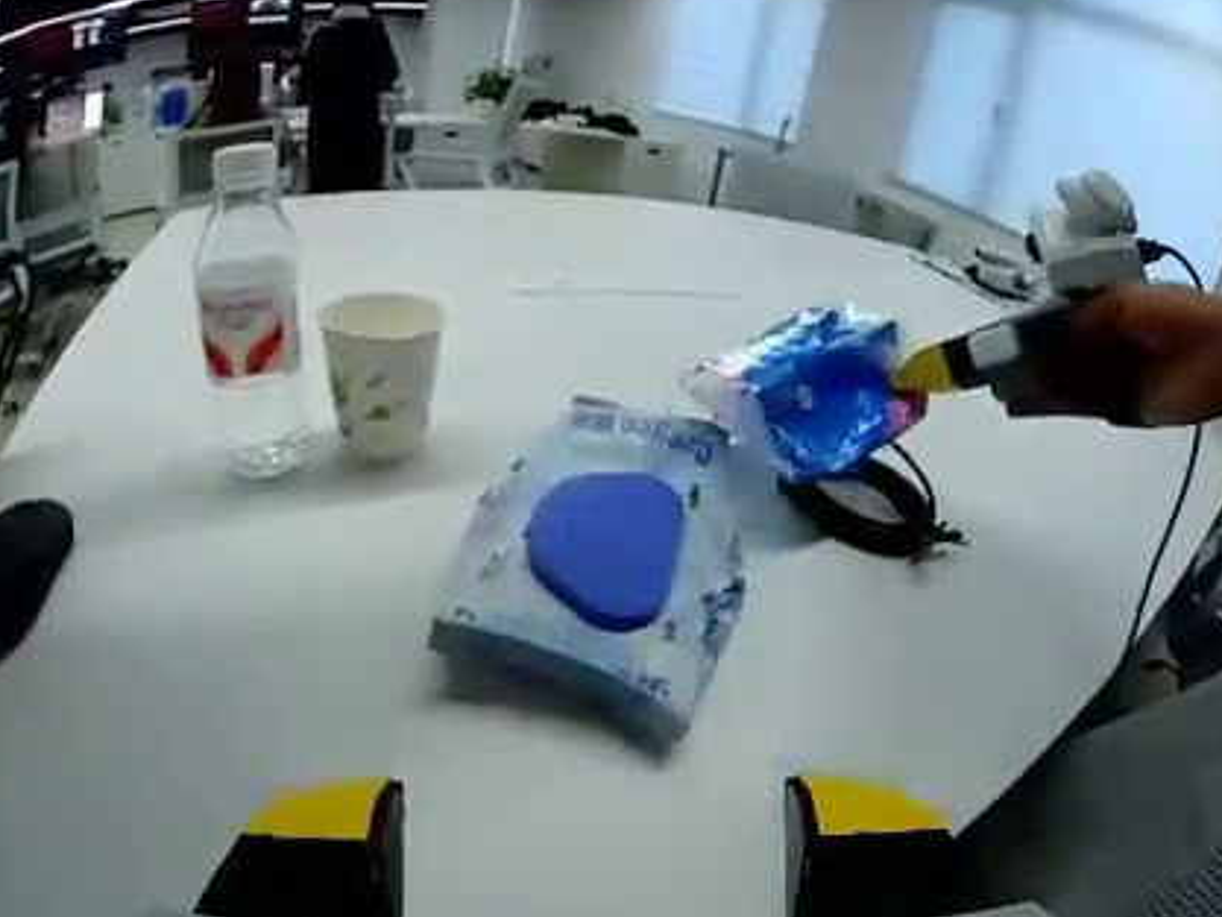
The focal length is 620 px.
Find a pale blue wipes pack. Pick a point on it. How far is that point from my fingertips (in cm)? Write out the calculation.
Where the fingertips would meet: at (582, 751), depth ≈ 12.4 cm
Pale blue wipes pack: at (599, 584), depth ≈ 26.6 cm
Ahead = object depth − fingertip depth = 26.6 − 12.4 = 14.2 cm
Right of the fingertips ≈ 0.5 cm
Down from the fingertips ≈ -2.0 cm
Straight-line distance = √(ahead² + right² + down²) = √(14.2² + 0.5² + (-2.0)²) = 14.3 cm
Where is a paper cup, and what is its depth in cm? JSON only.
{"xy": [379, 335], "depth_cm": 30.6}
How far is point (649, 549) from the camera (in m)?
0.29
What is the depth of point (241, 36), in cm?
200.3
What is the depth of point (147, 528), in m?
0.26
